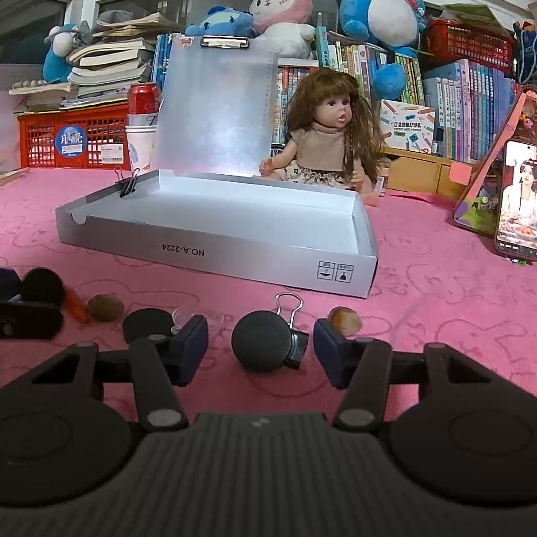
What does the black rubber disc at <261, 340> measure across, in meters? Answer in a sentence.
To fit around the black rubber disc at <261, 340>, the fingers should spread 0.032m.
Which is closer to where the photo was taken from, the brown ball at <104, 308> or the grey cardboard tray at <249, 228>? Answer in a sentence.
Looking at the brown ball at <104, 308> and the grey cardboard tray at <249, 228>, what sits nearer the lens is the brown ball.
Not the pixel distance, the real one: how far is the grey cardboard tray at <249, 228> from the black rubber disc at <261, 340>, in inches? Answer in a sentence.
Measured point to point, the grey cardboard tray at <249, 228> and the black rubber disc at <261, 340> are 8.3in apart.
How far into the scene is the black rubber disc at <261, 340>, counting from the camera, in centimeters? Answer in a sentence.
Seen from the camera, the black rubber disc at <261, 340> lies at a depth of 17.0cm.
